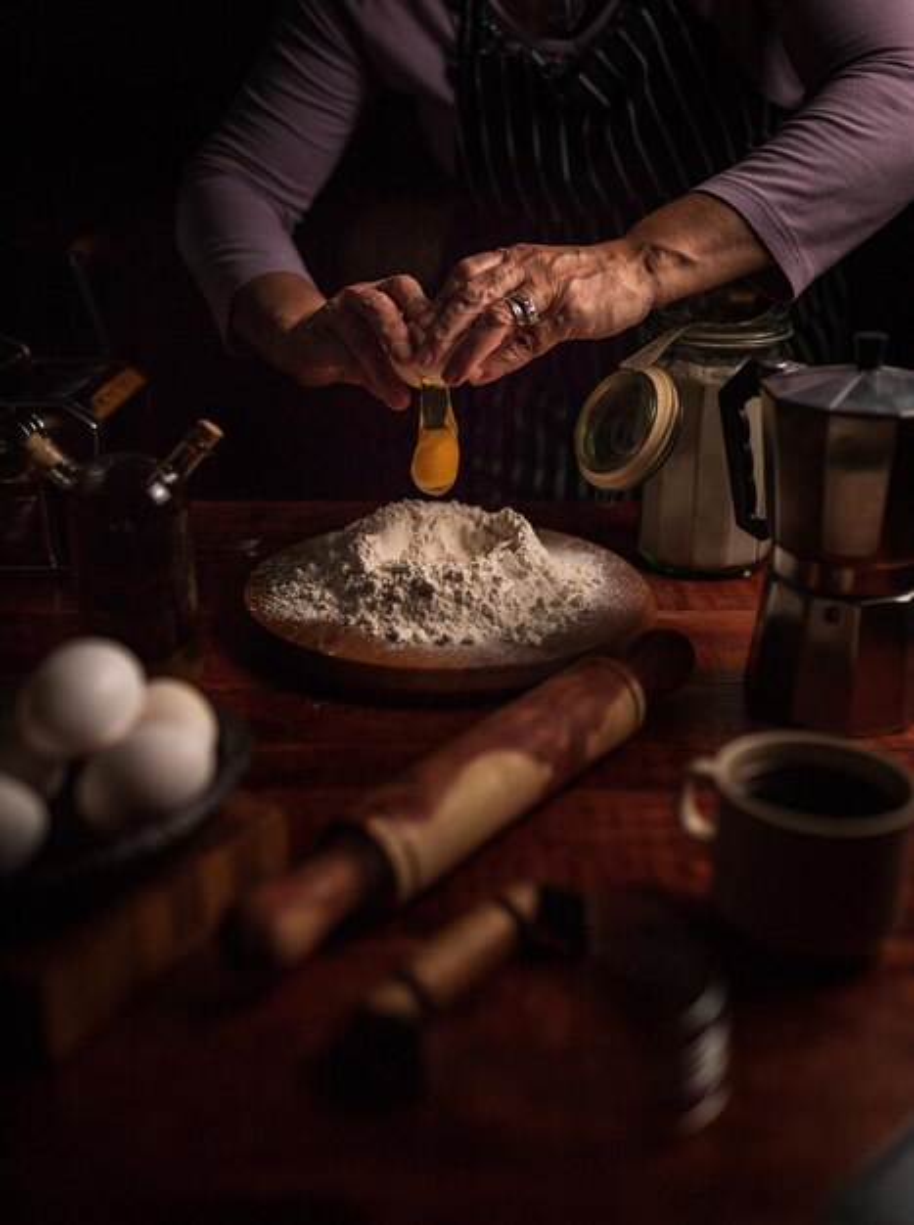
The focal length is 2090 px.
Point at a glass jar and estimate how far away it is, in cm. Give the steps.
Location: (680, 441)
Edges: (668, 570), (691, 321)
Size in pixels = √((691 − 668)² + (570 − 321)²) = 250 px
Physical size ≈ 15.5 cm
Distance from the camera = focal length × physical size / size in pixels = 2090 × 15.5 / 250 = 129.6 cm
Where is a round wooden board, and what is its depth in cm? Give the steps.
Location: (453, 660)
Edges: (273, 636), (652, 621)
Size in pixels = √((652 − 273)² + (636 − 621)²) = 379 px
Physical size ≈ 21.0 cm
Distance from the camera = focal length × physical size / size in pixels = 2090 × 21.0 / 379 = 115.8 cm
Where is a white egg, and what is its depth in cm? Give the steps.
Location: (143, 777)
Edges: (77, 809), (208, 746)
Size in pixels = √((208 − 77)² + (809 − 746)²) = 145 px
Physical size ≈ 6.2 cm
Distance from the camera = focal length × physical size / size in pixels = 2090 × 6.2 / 145 = 89.4 cm
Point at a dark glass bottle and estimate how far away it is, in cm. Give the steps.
Location: (136, 546)
Edges: (112, 453), (165, 674)
Size in pixels = √((165 − 112)² + (674 − 453)²) = 227 px
Physical size ≈ 12.4 cm
Distance from the camera = focal length × physical size / size in pixels = 2090 × 12.4 / 227 = 114.2 cm
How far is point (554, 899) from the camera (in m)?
0.908
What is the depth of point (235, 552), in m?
1.361
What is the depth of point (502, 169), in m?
1.698
